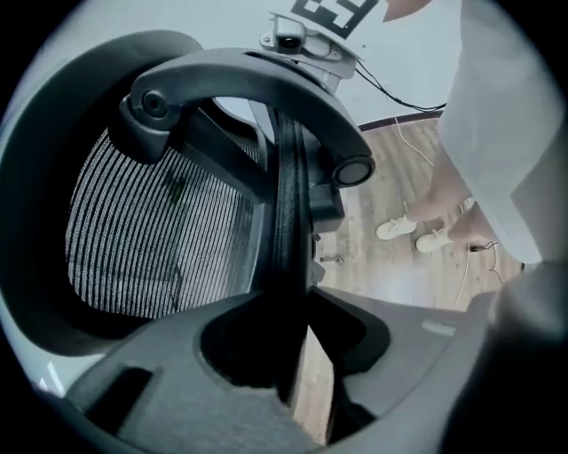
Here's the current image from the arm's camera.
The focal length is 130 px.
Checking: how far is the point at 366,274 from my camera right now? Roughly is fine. Around 84 cm
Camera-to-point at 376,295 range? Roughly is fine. Around 76 cm
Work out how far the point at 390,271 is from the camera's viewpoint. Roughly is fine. Around 75 cm
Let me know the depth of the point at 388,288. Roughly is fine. Around 73 cm
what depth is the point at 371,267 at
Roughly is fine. Around 84 cm
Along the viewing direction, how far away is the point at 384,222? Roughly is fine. Around 86 cm
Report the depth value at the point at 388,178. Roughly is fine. Around 90 cm
